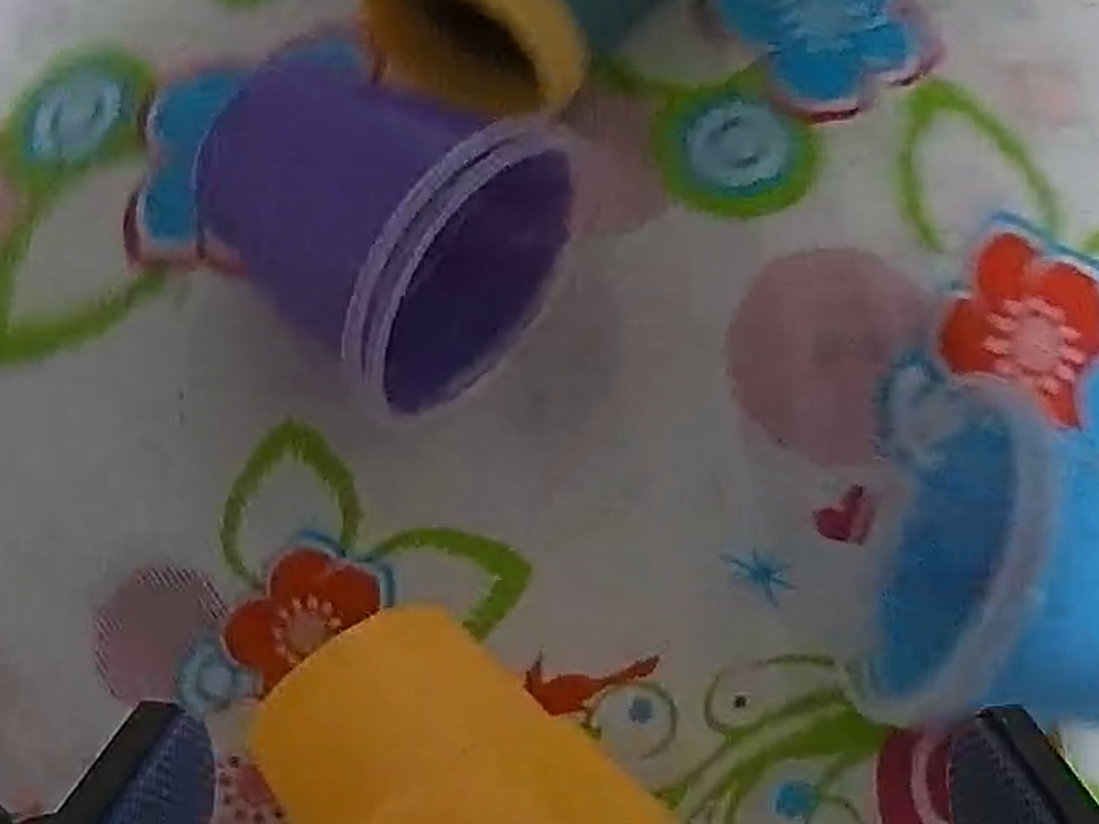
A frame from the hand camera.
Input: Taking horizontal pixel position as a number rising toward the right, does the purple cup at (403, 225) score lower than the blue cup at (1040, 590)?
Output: yes
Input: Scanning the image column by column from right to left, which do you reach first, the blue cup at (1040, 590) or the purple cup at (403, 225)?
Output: the blue cup
